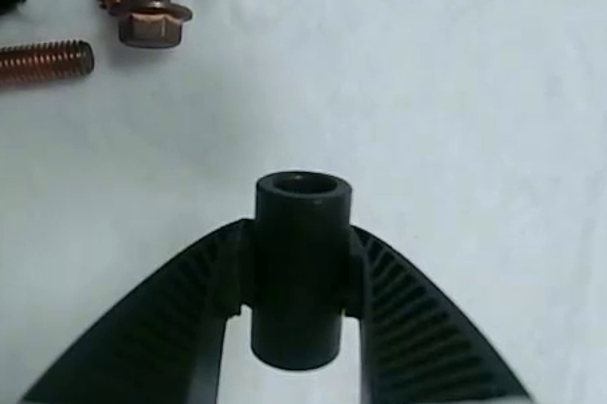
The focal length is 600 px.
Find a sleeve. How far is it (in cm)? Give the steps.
Location: (300, 263)
Edges: (299, 371), (306, 172)
Span in the image = √((306 − 299)² + (371 − 172)²) = 199 px
Actual span ≈ 4.2 cm
Depth = focal length × actual span ÷ span in the image = 600 × 4.2 ÷ 199 = 12.7 cm
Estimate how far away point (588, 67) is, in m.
0.164
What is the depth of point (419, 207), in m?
0.167
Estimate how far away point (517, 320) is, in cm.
17.0
